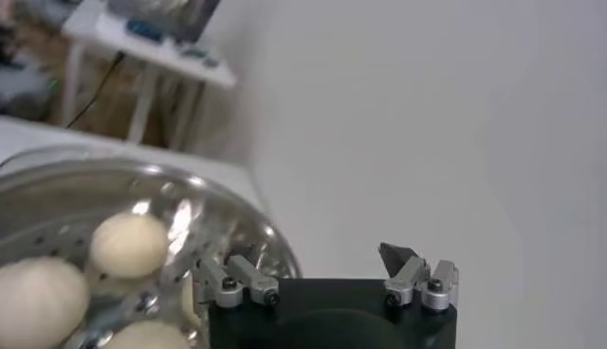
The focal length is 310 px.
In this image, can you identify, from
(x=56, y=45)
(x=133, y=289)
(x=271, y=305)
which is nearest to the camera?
(x=271, y=305)

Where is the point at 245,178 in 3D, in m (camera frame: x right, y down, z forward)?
(-0.182, 0.009, 0.915)

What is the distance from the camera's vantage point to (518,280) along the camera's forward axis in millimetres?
339

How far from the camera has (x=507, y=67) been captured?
1.269ft

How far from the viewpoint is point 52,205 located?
1.073 feet

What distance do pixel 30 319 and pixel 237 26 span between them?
1.241 metres

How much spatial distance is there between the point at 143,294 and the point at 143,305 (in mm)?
13

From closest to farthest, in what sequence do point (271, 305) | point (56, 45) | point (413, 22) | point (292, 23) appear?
point (271, 305)
point (413, 22)
point (292, 23)
point (56, 45)

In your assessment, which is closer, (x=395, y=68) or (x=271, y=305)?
(x=271, y=305)

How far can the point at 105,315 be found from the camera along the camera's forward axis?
0.287 metres

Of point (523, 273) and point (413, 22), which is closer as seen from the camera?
point (523, 273)

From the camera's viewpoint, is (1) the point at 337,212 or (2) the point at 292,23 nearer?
(1) the point at 337,212

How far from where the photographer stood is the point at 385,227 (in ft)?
1.615

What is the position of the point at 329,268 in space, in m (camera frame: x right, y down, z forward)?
(0.042, 0.172, 0.574)

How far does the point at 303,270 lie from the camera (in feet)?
2.060

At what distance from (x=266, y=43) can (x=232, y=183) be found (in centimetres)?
46.3

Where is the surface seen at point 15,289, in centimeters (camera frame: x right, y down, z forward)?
(-21.6, 8.4, 22.9)

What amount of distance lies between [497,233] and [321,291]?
0.303 meters

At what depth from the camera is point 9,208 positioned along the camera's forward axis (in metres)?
0.293

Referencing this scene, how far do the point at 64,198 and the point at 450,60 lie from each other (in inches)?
20.73

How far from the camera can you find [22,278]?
0.236 meters

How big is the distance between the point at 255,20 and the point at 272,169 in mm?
618

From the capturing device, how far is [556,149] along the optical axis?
13.07 inches
